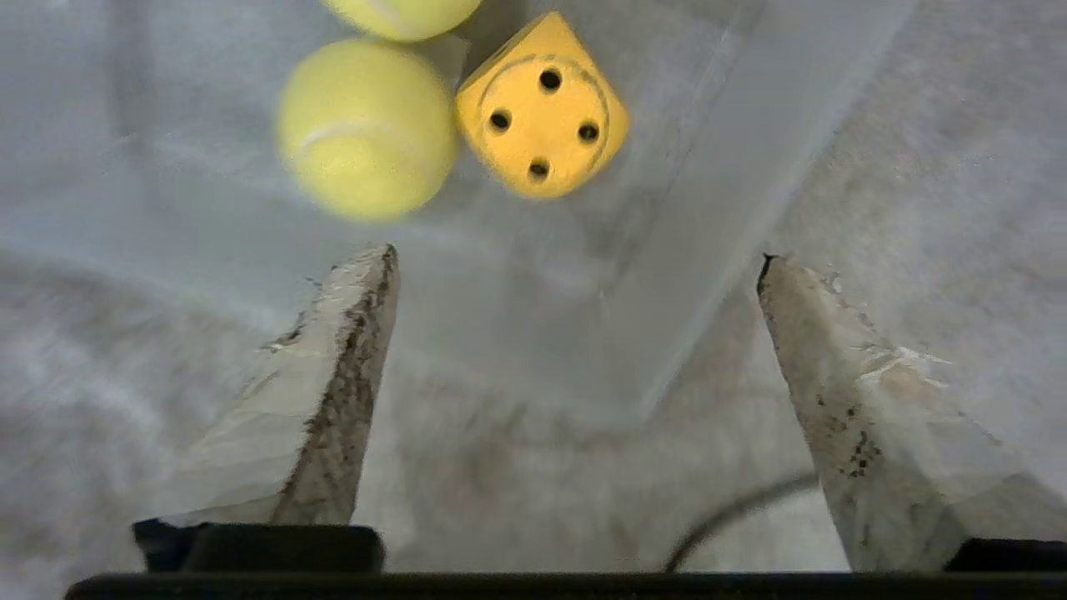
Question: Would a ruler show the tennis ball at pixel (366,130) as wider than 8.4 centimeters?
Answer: no

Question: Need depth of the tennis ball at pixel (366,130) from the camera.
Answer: around 19.0 centimeters

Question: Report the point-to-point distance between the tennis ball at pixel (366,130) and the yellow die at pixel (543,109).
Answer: around 6.3 centimeters

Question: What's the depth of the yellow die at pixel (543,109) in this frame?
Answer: around 18.9 centimeters

